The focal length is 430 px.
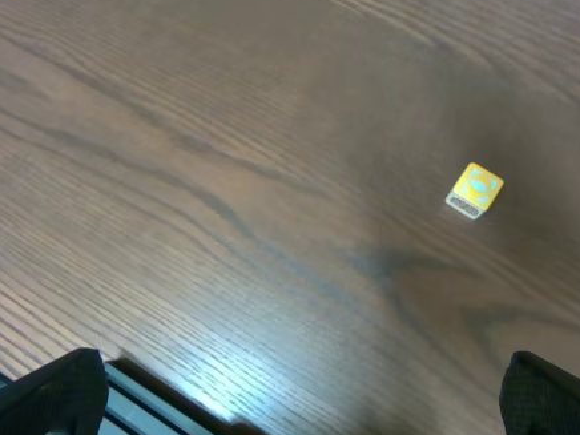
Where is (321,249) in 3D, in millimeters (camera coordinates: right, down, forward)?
(27, 27, 365)

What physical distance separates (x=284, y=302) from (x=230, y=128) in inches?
6.63

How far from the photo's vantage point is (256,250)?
14.59 inches

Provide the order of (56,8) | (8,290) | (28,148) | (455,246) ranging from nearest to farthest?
(455,246) < (8,290) < (28,148) < (56,8)

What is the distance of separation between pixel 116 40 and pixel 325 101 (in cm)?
22.9

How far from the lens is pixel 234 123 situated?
40.6cm

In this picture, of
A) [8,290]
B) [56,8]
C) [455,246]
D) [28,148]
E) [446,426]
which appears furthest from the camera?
[56,8]

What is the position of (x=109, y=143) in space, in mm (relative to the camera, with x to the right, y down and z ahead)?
(-172, -71, 415)

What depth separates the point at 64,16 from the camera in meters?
0.46

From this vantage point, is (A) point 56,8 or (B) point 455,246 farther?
(A) point 56,8

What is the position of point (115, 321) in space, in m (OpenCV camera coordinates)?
(-0.148, 0.088, 0.368)

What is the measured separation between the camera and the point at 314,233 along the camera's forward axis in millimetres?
369

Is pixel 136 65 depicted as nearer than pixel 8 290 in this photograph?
No

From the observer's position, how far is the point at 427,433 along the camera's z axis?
318 millimetres

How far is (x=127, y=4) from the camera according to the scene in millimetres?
459

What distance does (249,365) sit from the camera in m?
0.35

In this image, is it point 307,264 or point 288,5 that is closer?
point 307,264

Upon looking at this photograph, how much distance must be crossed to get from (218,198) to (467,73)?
0.838 feet

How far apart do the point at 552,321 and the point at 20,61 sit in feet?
1.83

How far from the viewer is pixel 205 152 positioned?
1.315 ft

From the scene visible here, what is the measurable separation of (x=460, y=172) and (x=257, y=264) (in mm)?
192

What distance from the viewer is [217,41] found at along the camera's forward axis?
433 mm

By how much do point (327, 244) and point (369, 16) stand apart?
0.761 feet
